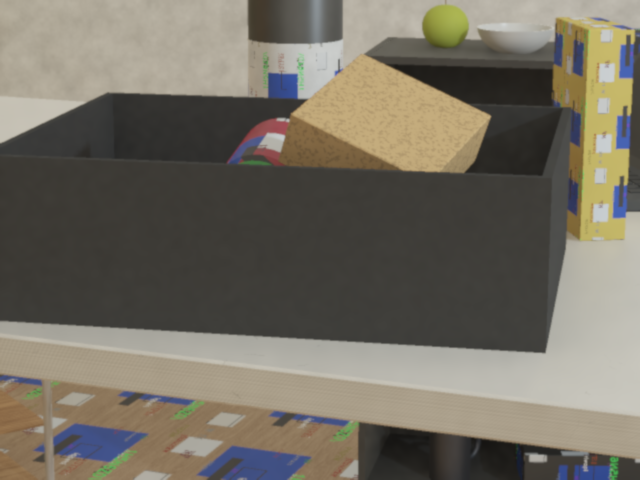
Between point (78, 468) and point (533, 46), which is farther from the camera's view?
point (78, 468)

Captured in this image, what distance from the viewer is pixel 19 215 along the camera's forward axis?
45.88 inches

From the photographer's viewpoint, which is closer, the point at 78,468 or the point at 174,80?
the point at 78,468

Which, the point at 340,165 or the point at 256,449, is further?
the point at 256,449

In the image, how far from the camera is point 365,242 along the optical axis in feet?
3.68

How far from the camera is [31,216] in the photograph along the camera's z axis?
3.818 ft

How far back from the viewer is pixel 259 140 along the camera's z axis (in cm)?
130.0

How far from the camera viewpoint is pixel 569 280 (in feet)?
4.27

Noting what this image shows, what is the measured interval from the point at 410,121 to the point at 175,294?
206 millimetres

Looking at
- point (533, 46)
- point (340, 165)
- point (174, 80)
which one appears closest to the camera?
point (340, 165)

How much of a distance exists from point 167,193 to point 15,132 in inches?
33.17

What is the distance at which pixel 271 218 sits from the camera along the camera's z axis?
1131 mm

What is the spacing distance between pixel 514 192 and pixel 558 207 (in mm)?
124

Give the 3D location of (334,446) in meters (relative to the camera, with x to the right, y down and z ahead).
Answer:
(0.030, 0.425, 3.424)

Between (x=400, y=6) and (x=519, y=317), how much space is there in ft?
11.81

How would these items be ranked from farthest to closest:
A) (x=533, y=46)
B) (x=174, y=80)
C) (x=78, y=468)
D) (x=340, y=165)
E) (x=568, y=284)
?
1. (x=174, y=80)
2. (x=78, y=468)
3. (x=533, y=46)
4. (x=568, y=284)
5. (x=340, y=165)

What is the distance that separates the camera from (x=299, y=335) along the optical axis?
1.15 m

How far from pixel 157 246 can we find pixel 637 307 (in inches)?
14.09

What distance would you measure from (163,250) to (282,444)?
2320 millimetres

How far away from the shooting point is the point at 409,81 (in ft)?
4.01

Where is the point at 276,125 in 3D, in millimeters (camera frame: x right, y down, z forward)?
(-35, -92, 1339)

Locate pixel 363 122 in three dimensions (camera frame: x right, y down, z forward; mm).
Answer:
(30, -82, 1164)

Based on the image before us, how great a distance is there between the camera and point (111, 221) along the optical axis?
1.15 metres
